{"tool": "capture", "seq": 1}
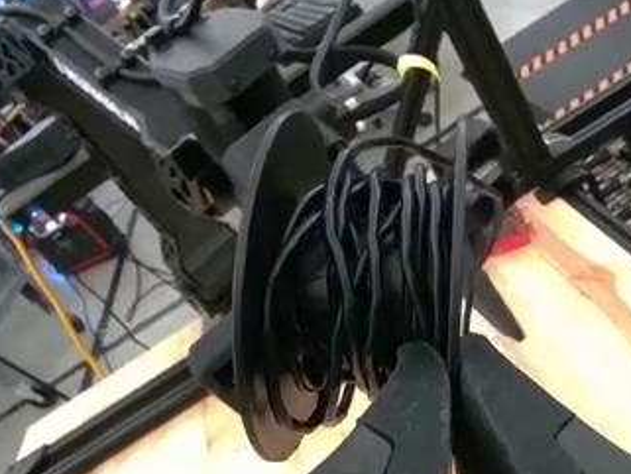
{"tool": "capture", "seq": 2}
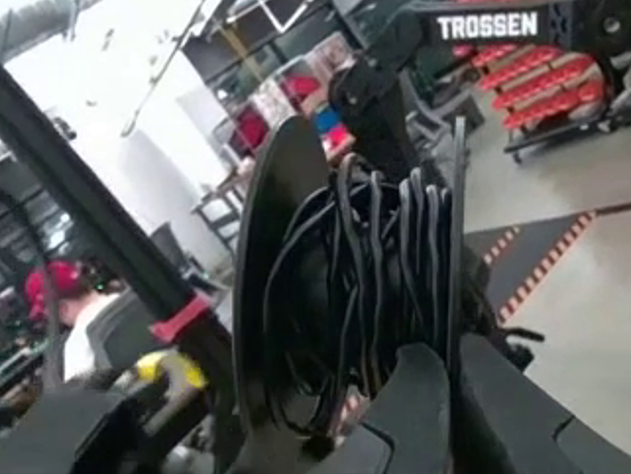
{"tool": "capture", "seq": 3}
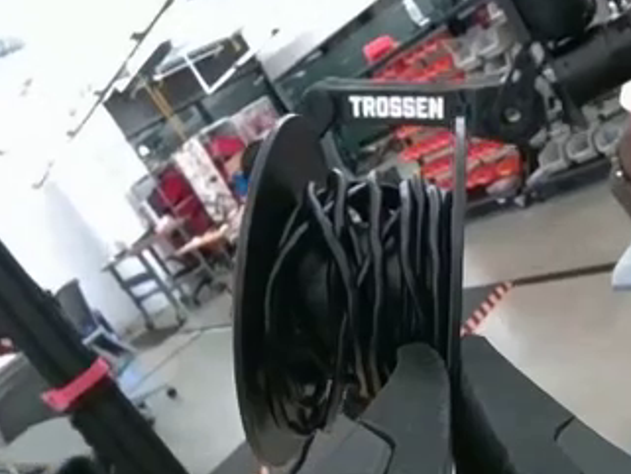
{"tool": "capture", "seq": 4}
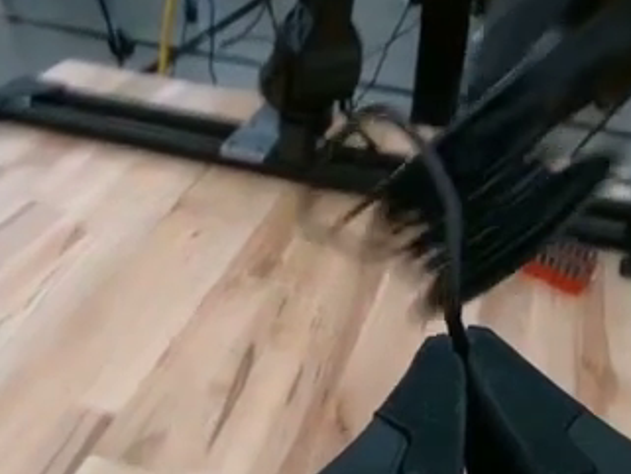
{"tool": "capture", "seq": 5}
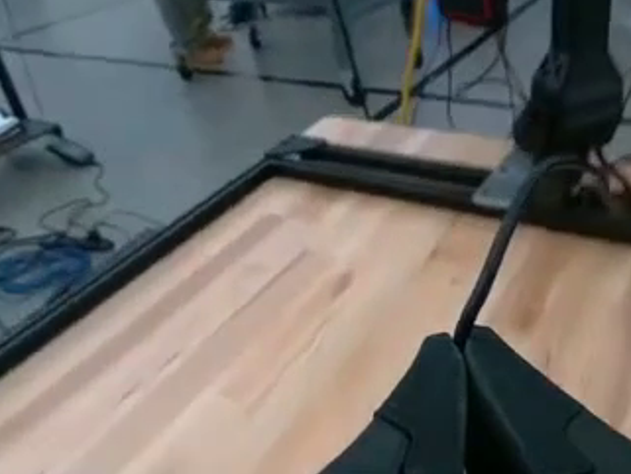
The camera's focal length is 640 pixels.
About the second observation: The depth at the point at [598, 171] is 319 cm.
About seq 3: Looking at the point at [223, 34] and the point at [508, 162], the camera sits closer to the point at [508, 162].
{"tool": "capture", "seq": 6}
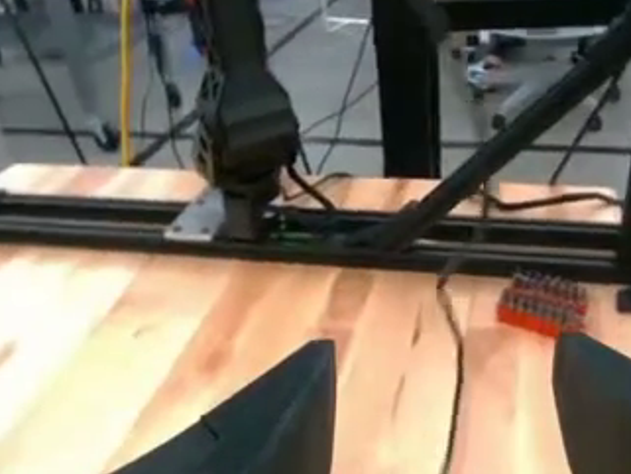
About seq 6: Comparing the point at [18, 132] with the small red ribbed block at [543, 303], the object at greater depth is the point at [18, 132].
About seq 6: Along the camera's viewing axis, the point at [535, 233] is 58 cm out.
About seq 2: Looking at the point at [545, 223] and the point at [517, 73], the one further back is the point at [517, 73].
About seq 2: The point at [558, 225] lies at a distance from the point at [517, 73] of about 139 cm.
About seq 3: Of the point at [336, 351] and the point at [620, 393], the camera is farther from the point at [620, 393].
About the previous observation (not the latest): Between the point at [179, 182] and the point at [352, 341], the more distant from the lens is the point at [179, 182].
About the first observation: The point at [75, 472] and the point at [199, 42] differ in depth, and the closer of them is the point at [199, 42].
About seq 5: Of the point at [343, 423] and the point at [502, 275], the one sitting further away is the point at [502, 275].
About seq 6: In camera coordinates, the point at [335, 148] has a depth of 246 cm.
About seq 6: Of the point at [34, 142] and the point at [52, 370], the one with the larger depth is the point at [34, 142].
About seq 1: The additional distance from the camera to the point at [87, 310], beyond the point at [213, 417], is 275 cm.
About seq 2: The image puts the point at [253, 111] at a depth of 570 cm.
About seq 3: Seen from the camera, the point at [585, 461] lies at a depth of 6 cm.
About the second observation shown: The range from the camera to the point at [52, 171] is 57 cm.
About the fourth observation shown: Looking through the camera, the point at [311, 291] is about 56 cm away.
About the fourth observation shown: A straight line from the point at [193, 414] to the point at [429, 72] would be 74 cm long.
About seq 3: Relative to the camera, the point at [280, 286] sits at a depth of 11 cm.
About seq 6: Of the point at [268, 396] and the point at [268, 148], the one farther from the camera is the point at [268, 148].
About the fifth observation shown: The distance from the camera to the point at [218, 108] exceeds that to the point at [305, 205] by 250 cm.
